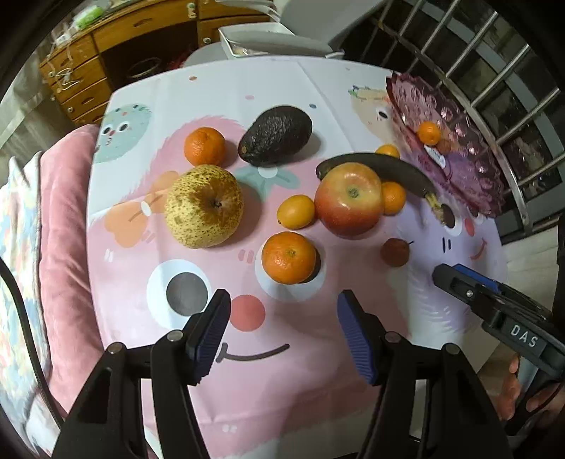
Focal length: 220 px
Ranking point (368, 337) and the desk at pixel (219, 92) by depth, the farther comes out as the desk at pixel (219, 92).
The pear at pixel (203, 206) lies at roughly 15 cm from the camera.
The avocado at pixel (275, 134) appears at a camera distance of 19 cm.
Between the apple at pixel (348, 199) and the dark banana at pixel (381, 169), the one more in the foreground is the apple.
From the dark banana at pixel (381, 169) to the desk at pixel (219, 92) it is 24 cm.
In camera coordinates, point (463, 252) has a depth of 25 cm.
